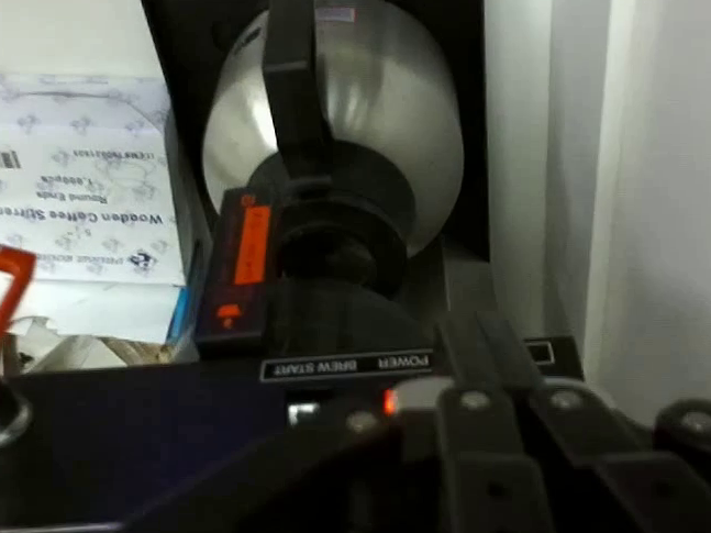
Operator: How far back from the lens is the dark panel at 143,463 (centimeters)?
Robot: 23.9 centimeters
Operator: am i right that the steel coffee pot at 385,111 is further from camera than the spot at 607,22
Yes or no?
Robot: yes
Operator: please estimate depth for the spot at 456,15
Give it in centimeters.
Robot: 52.6 centimeters
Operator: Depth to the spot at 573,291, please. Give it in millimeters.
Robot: 556 millimeters
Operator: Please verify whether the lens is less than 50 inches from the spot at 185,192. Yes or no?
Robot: yes
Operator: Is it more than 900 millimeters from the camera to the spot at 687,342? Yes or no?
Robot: no
